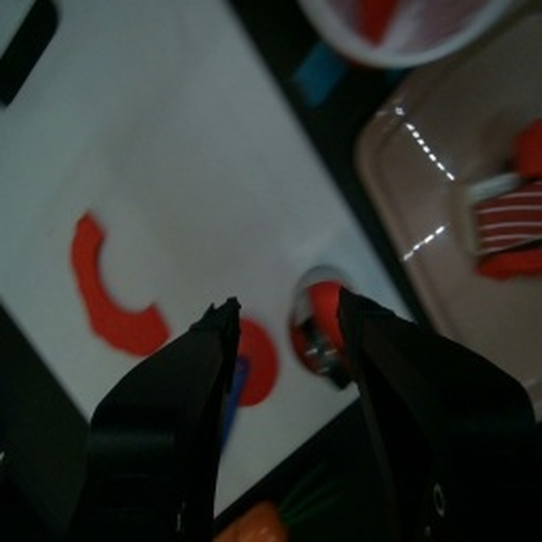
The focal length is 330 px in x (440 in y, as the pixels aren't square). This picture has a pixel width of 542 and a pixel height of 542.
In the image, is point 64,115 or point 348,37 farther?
point 64,115

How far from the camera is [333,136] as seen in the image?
0.244 metres

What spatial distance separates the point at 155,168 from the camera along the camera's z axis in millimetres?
258

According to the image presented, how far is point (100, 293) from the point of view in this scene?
280 mm

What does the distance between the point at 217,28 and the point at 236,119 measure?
5.0cm

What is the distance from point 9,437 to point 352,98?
1.252 ft

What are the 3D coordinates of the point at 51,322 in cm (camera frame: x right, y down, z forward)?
(-19.4, 3.5, 29.0)

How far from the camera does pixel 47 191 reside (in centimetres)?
27.1

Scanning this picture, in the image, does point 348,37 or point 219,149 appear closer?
point 348,37

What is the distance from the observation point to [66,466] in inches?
12.26

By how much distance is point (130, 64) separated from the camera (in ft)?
0.819

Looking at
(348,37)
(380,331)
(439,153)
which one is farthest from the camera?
(439,153)

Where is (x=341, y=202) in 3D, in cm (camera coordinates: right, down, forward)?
(5.2, -3.8, 25.0)

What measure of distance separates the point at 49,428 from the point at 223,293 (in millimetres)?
198

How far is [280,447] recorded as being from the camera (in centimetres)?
28.6

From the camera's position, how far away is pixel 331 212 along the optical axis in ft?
0.822

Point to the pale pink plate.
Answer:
(435,149)

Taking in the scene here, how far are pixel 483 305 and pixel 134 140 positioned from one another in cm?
28.5
